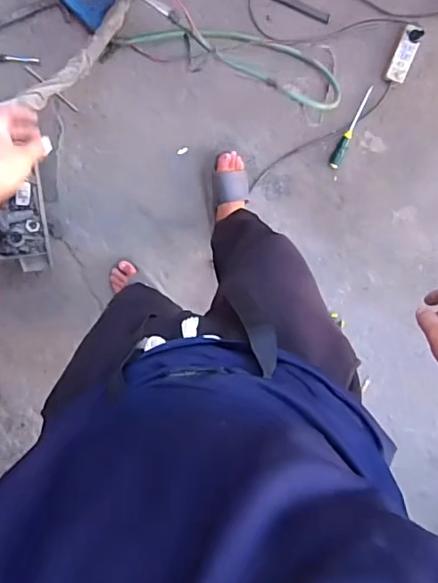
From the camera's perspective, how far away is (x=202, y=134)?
136.0 cm

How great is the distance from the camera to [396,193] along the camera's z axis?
4.757 feet

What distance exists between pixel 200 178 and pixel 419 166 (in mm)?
625

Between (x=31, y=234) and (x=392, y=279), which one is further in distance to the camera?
(x=392, y=279)

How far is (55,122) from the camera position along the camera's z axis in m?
1.335

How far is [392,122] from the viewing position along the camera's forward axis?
1.393 m

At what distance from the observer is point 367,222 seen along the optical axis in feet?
4.813

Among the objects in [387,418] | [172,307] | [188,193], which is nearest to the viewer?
[172,307]

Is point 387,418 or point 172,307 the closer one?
point 172,307

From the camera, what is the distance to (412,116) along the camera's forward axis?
139.0 cm

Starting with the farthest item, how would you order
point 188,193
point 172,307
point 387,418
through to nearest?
point 387,418 > point 188,193 > point 172,307

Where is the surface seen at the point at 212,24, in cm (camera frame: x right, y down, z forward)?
(-1.7, -70.9, 128.5)

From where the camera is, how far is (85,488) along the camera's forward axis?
0.302m

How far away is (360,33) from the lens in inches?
51.84

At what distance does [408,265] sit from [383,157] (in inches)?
12.77

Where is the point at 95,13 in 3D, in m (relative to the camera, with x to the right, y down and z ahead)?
(-0.313, -0.712, 1.235)

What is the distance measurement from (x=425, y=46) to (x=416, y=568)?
1.416m

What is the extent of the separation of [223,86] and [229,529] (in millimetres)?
1228

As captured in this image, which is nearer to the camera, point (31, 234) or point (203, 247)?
point (31, 234)

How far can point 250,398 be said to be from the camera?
1.555ft

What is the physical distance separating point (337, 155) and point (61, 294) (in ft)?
2.835

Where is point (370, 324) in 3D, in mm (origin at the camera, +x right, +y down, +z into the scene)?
(452, 87, 1572)

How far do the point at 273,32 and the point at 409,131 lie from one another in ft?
1.527
